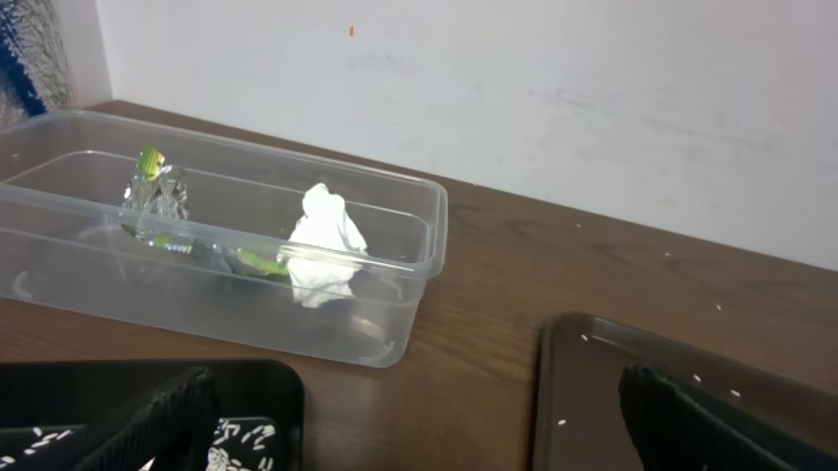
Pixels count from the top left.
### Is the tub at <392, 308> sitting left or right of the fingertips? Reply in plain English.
Left.

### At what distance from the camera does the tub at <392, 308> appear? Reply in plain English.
26.8 cm or so.

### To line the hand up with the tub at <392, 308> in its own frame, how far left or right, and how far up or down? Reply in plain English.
Move 1.9 cm left and 8.6 cm down.

